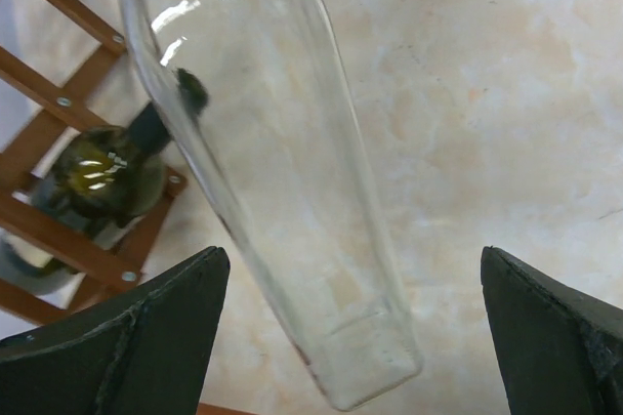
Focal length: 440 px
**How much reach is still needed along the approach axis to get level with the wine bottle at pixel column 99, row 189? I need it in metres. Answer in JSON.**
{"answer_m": 0.128}

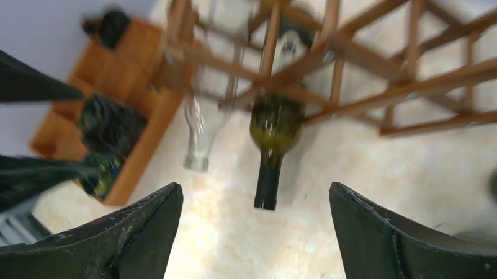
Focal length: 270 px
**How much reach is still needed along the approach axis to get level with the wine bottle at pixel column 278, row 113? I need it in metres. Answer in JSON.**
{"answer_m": 0.185}

